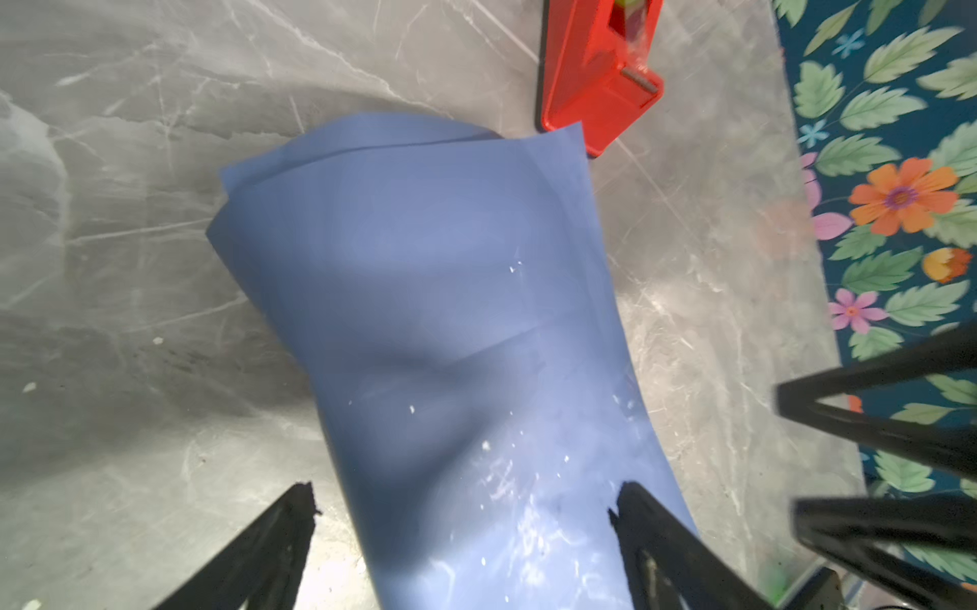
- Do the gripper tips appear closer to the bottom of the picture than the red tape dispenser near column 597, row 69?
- Yes.
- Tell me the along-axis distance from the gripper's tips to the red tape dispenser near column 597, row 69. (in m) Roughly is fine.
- About 0.19m.
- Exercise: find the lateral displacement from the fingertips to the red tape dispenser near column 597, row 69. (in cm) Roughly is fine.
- 8cm to the right, more or less.
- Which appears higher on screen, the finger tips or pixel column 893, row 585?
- In the frame, the finger tips appear higher than pixel column 893, row 585.
